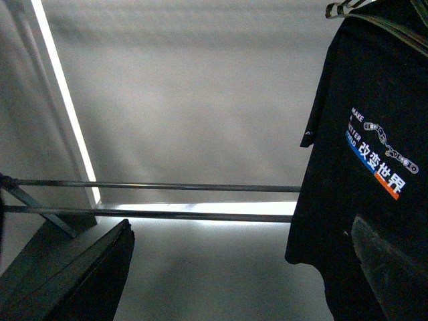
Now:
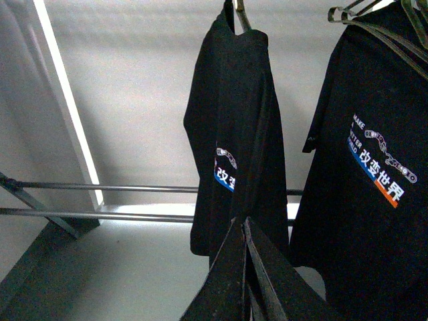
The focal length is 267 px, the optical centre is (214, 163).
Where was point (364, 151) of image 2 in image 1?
[363, 144]
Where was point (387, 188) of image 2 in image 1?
[388, 180]
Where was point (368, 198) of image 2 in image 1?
[368, 191]
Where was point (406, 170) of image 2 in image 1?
[407, 161]
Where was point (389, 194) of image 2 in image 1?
[390, 186]
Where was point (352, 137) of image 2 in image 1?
[350, 130]
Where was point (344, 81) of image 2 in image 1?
[343, 74]
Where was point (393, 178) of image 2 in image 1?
[394, 170]
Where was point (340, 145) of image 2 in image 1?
[339, 139]
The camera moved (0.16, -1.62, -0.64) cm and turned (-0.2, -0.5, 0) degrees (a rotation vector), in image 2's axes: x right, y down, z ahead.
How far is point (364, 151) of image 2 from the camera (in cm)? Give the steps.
Same point in image 1: (363, 144)
Lens distortion: small
Without the rotation = (363, 144) rotated by (0.2, 0.5, 0) degrees = (366, 143)
Shift in y = 143 - 151 = -8 px, too small to triangulate
Depth: about 56.1 cm
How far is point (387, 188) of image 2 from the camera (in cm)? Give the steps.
Same point in image 1: (388, 180)
Lens distortion: small
Without the rotation = (388, 180) rotated by (0.2, 0.5, 0) degrees = (391, 179)
Shift in y = 179 - 188 = -9 px, too small to triangulate
Depth: about 48.8 cm
